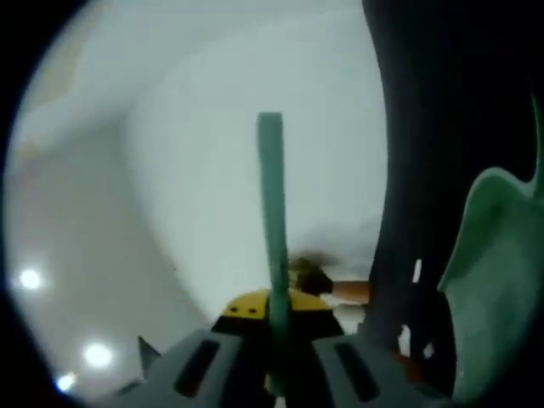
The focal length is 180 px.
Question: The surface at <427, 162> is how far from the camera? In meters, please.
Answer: Around 0.166 meters.

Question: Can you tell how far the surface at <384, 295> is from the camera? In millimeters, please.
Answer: Around 324 millimeters.

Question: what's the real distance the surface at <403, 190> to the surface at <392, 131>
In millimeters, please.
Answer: Around 160 millimeters.

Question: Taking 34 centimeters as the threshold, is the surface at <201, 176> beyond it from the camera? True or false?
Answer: True.

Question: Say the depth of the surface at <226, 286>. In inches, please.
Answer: Around 43.3 inches.

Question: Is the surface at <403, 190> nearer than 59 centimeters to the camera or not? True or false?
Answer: True.

